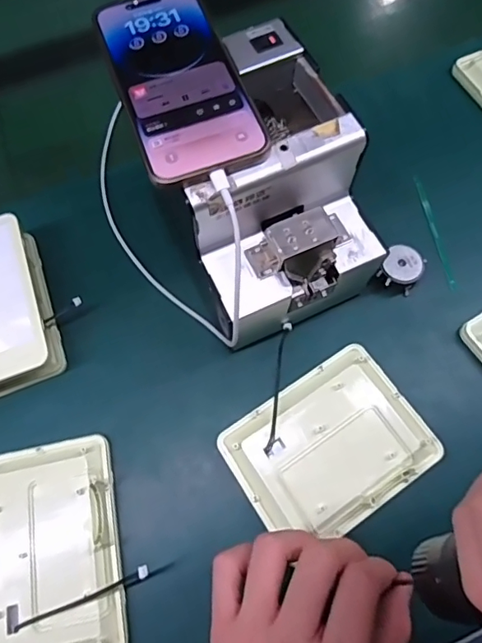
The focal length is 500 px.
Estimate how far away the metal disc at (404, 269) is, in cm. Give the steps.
Opposite edges: (408, 245), (388, 288)
True size ≈ 4.0 cm
Size in the image = √((408 − 388)² + (288 − 245)²) = 47 px
Distance from the camera = focal length × true size ÷ size in the image = 500 × 4.0 ÷ 47 = 42.6 cm
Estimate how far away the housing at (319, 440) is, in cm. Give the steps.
Opposite edges: (253, 508), (408, 401)
True size ≈ 13.6 cm
Size in the image = √((408 − 253)² + (508 − 401)²) = 188 px
Distance from the camera = focal length × true size ÷ size in the image = 500 × 13.6 ÷ 188 = 36.2 cm
